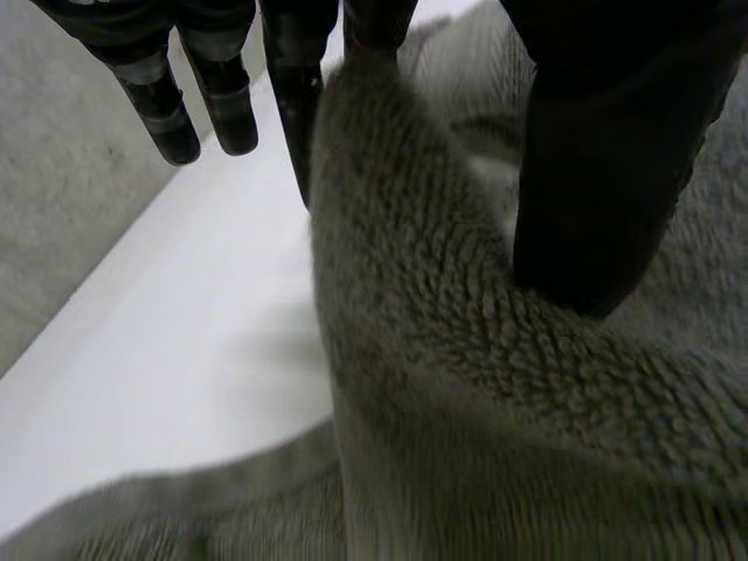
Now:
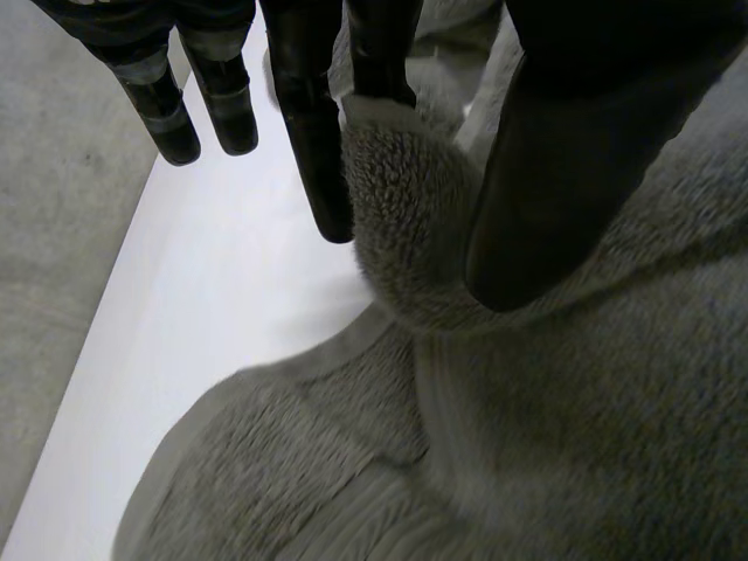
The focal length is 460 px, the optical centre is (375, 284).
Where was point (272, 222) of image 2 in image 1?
[267, 270]
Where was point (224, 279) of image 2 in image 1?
[198, 317]
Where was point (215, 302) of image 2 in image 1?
[180, 338]
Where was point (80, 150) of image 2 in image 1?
[104, 142]
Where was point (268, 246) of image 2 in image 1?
[254, 294]
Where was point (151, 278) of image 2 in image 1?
[127, 291]
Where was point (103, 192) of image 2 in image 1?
[113, 189]
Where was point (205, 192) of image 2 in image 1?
[212, 217]
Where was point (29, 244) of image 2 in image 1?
[16, 221]
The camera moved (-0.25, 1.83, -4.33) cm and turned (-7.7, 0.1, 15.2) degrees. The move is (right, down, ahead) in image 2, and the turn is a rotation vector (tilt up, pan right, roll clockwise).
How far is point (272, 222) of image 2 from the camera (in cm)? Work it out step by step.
Same point in image 1: (267, 270)
Lens distortion: small
Corrected for the turn = (267, 270) rotated by (7.7, -0.1, -15.2) degrees = (257, 238)
Parallax in y = 238 − 222 = 16 px
Pixels from centre = 238 − 284 = -46 px
Depth = (focal length × move down − pixels from centre × move ahead) ÷ parallax = (460 × 1.83 − (-46) × (-4.33)) ÷ 16 = (841.8 − 199.18) ÷ 16 = 642.62 ÷ 16 = 40.2 cm
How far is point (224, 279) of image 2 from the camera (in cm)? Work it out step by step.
Same point in image 1: (198, 317)
Lens distortion: small
Corrected for the turn = (198, 317) rotated by (7.7, -0.1, -15.2) degrees = (205, 301)
Parallax in y = 301 − 279 = 22 px
Pixels from centre = 301 − 284 = 17 px
Depth = (focal length × move down − pixels from centre × move ahead) ÷ parallax = (460 × 1.83 − 17 × (-4.33)) ÷ 22 = (841.8 − (-73.61)) ÷ 22 = 915.41 ÷ 22 = 41.6 cm
